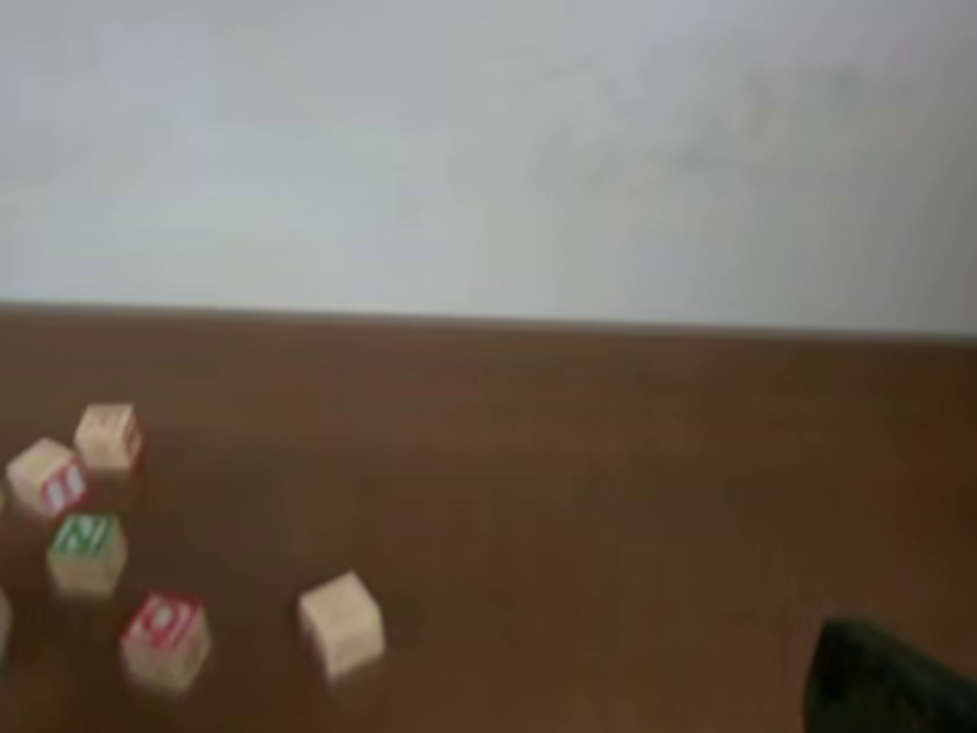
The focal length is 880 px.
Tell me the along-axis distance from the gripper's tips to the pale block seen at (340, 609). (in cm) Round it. 26 cm ahead.
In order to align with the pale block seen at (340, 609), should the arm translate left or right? Left, no doubt.
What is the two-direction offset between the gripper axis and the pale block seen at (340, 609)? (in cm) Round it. You'd move 2 cm to the left and 23 cm down.
